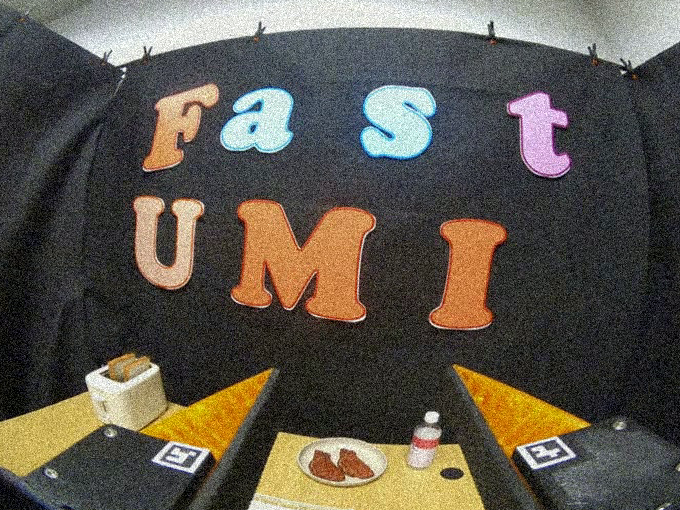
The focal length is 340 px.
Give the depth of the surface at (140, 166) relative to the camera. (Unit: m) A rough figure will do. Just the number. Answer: 0.91
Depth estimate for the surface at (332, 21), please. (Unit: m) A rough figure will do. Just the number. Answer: 0.88
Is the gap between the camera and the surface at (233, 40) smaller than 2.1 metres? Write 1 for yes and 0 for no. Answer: 1
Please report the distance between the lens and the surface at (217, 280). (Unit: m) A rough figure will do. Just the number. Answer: 0.84
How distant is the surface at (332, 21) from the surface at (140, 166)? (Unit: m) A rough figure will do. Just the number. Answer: 0.85
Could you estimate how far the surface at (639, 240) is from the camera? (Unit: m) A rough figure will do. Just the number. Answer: 0.62
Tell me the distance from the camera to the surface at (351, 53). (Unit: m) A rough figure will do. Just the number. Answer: 0.78
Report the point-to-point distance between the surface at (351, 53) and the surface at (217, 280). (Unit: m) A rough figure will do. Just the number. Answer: 0.80
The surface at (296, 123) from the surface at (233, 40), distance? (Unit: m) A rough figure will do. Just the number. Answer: 0.50
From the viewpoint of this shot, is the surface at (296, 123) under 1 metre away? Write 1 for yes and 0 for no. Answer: 1
